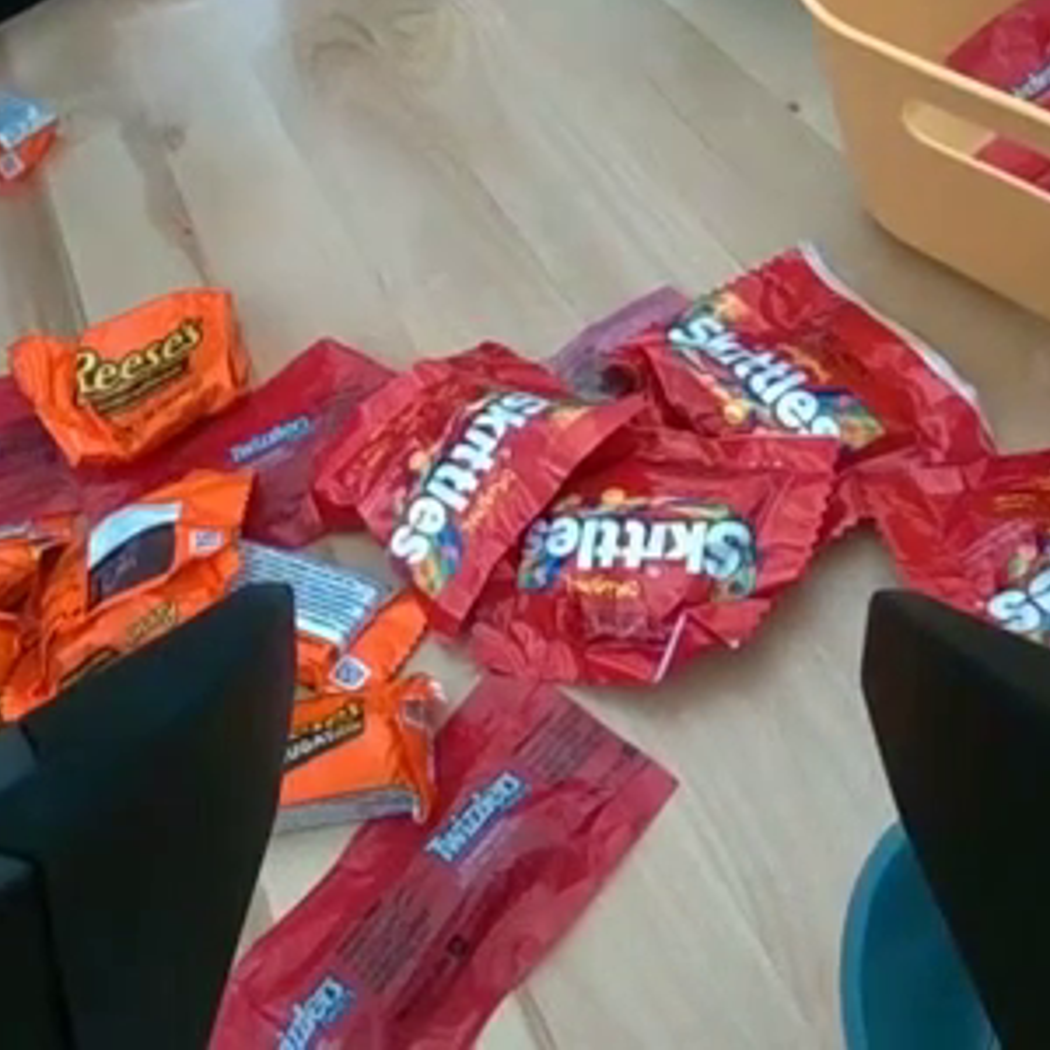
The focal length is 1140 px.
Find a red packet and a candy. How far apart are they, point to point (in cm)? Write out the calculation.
Red packet: pixel (449, 897), depth ≈ 24.5 cm
Candy: pixel (673, 540), depth ≈ 26.5 cm
Offset in the image plane ≈ 9.1 cm
Depth offset = 26.5 - 24.5 = 2.0 cm
Straight-line distance = √(offset in the image plane² + depth offset²) = √(9.1² + 2.0²) = 9.3 cm
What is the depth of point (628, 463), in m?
0.28
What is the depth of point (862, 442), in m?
0.27
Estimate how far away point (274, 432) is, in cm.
33.2
